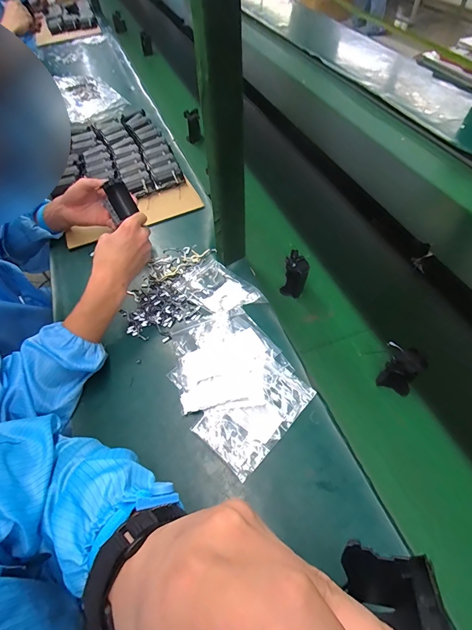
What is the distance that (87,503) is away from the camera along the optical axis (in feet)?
0.768

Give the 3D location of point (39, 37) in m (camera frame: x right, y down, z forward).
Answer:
(-0.773, -1.089, 1.287)

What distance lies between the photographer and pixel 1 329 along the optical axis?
57.3 cm

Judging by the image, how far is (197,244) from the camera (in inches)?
25.57

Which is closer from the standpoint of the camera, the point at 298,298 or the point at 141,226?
the point at 141,226

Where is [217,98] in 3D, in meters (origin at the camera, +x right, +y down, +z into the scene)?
(-0.022, -0.250, 0.378)

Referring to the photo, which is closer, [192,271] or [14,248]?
[192,271]

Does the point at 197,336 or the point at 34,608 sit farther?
the point at 197,336

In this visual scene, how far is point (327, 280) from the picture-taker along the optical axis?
597 millimetres

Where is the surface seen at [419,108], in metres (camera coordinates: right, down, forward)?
(0.547, -0.614, 0.975)

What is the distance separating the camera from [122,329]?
0.545m

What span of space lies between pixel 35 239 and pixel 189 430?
1.717 feet

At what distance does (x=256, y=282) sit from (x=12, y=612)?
1.592ft

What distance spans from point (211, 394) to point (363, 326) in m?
0.276

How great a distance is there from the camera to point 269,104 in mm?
1020

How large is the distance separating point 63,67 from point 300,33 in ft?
3.196

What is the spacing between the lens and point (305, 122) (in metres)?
1.033

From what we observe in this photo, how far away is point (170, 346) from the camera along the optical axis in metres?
0.522

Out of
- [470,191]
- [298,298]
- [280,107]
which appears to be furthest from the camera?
[280,107]

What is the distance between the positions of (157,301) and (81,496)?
0.366 meters

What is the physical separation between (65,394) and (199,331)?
0.689ft

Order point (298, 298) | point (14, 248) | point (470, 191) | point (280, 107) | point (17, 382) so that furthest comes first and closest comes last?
point (280, 107) > point (470, 191) > point (14, 248) > point (298, 298) > point (17, 382)

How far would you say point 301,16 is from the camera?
1.400 meters
